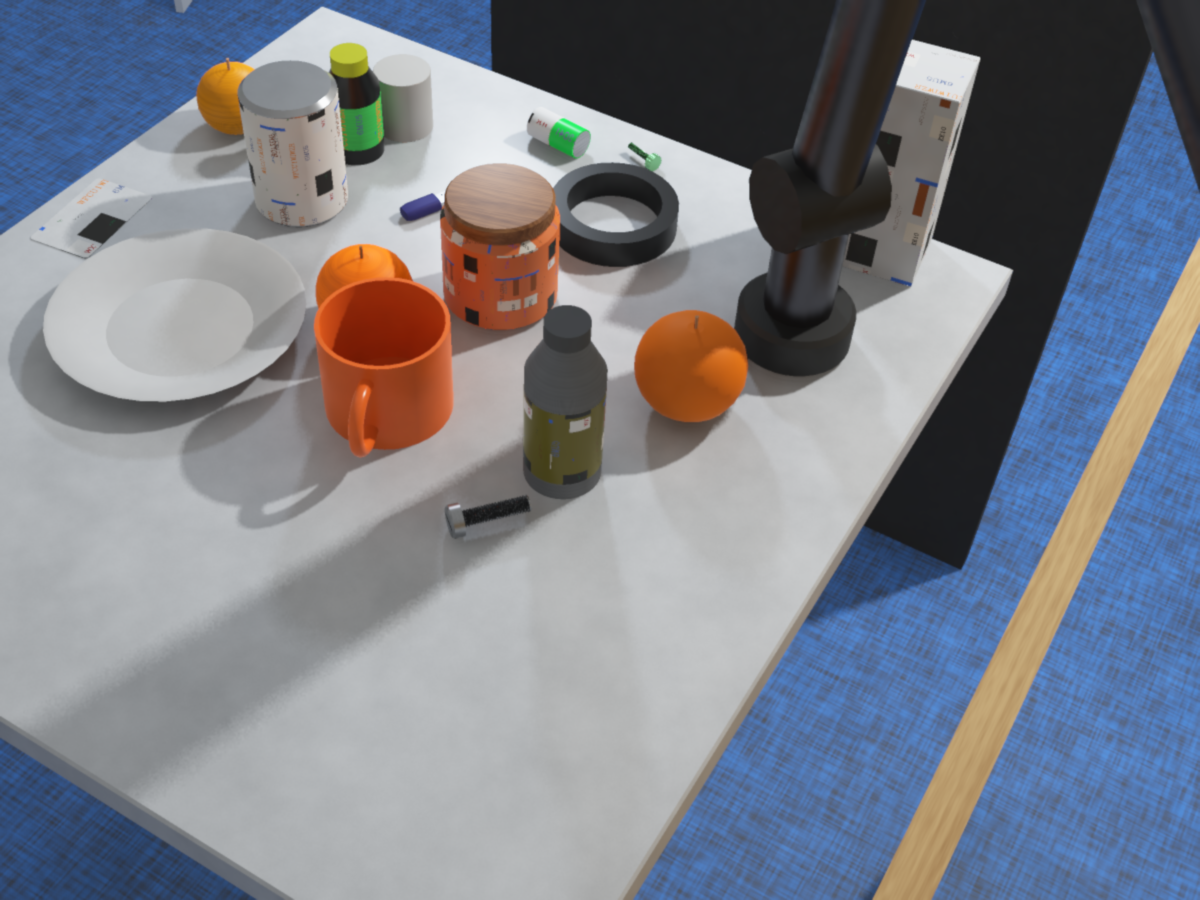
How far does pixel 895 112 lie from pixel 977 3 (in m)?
0.39

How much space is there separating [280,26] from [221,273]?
1.68 metres

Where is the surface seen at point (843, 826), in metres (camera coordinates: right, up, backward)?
(0.268, -0.415, -1.622)

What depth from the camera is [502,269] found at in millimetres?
1046

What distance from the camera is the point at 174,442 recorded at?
1.01 meters

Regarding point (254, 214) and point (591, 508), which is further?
point (254, 214)

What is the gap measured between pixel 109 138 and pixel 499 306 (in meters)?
1.57

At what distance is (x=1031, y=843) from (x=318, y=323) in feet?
3.46

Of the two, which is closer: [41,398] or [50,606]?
[50,606]

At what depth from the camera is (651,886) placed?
61.62 inches

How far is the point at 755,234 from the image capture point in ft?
3.89

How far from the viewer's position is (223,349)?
3.495ft

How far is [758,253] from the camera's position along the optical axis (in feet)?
3.84

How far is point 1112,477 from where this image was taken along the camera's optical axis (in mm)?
738

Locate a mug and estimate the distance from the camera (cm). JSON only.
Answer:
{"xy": [385, 338], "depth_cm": 105.4}

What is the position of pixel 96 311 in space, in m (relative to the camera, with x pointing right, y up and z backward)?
(-0.369, 0.102, -1.080)

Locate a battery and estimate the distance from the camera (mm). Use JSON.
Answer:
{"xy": [558, 132], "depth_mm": 1231}

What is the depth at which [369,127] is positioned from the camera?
1.20 metres

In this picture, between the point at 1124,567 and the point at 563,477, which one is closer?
the point at 563,477
